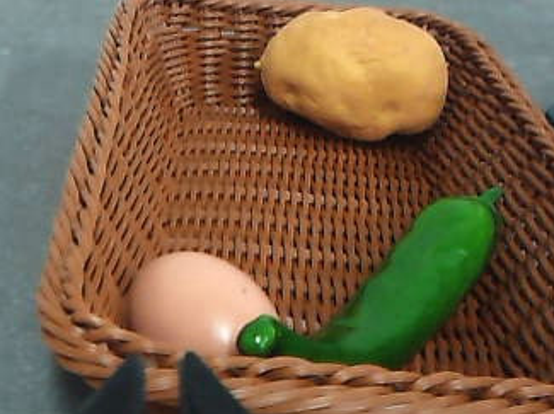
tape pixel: Not visible.
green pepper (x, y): (406, 290)
